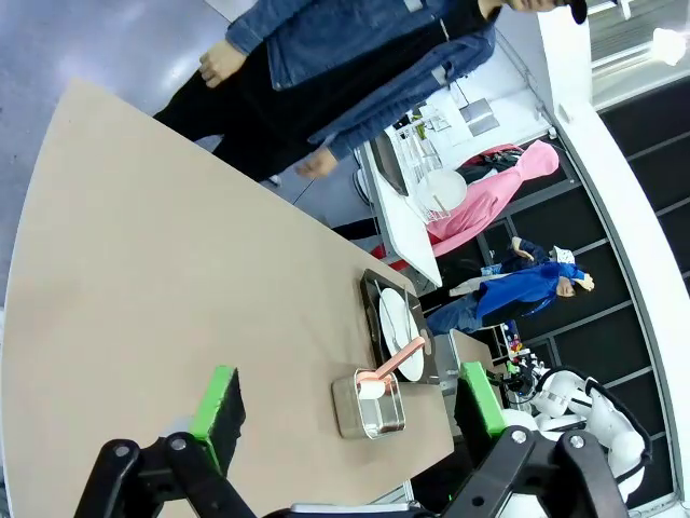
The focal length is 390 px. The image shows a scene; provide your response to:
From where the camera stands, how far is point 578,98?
12.239 feet

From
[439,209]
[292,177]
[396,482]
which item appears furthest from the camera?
[292,177]

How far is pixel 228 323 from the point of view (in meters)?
0.506

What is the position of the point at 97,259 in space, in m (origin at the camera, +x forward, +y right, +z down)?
(0.360, -0.262, -0.006)

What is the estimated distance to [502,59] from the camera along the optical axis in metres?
4.306

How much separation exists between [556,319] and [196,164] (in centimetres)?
436.9

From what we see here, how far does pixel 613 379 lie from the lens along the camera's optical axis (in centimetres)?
331.0

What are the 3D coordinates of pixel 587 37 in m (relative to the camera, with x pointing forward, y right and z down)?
(2.704, 2.264, -2.122)

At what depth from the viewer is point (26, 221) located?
0.958 feet

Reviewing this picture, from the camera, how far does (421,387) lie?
3.419 feet

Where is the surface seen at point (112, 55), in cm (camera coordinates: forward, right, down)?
(136.4, -104.2, -94.1)

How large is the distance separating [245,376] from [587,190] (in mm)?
4574

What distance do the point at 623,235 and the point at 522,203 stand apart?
1.381 m

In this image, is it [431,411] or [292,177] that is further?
[292,177]

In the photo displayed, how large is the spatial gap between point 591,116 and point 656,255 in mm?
1856

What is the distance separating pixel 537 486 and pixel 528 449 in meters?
0.016

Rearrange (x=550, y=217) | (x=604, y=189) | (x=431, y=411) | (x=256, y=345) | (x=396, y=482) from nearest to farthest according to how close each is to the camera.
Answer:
(x=256, y=345) → (x=396, y=482) → (x=431, y=411) → (x=604, y=189) → (x=550, y=217)

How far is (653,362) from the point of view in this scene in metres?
2.935

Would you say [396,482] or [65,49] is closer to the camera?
[396,482]

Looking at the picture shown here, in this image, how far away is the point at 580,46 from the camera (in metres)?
2.851

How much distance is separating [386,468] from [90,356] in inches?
23.90

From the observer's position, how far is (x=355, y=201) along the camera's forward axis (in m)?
3.580
